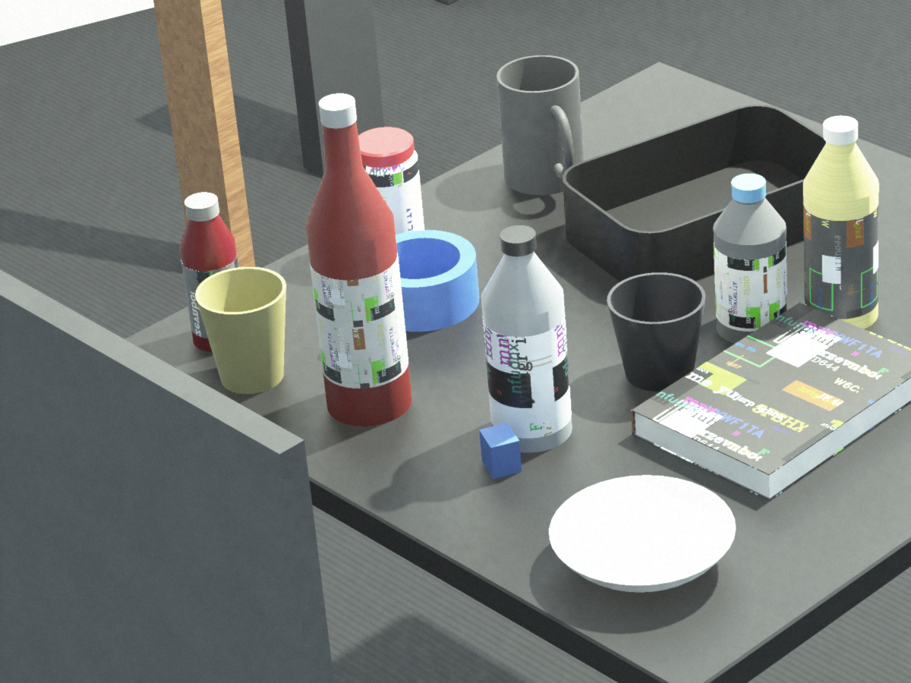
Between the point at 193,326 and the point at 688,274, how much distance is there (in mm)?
463

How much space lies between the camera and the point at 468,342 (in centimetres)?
261.9

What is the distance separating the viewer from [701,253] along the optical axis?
2.670 m

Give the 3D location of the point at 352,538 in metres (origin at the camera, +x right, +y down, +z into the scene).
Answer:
(-0.128, 0.246, 3.571)

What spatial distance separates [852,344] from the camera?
251.8 cm

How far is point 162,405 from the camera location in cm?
182.9

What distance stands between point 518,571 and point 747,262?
39.4cm

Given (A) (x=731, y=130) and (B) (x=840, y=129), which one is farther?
(A) (x=731, y=130)

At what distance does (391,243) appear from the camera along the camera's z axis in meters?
2.441

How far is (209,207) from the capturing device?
257.1 centimetres

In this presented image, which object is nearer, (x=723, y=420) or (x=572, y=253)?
(x=723, y=420)

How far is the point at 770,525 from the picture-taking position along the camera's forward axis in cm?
234.5

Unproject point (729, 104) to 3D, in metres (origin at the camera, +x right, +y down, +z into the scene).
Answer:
(0.285, -0.247, 2.977)

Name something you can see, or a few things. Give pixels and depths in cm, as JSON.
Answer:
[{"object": "mug", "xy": [539, 122], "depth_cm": 280.0}]

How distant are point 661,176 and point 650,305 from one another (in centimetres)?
29.4

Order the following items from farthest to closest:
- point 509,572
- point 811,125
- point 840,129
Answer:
1. point 811,125
2. point 840,129
3. point 509,572

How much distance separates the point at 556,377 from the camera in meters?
2.431

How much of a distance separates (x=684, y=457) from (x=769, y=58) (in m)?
2.257
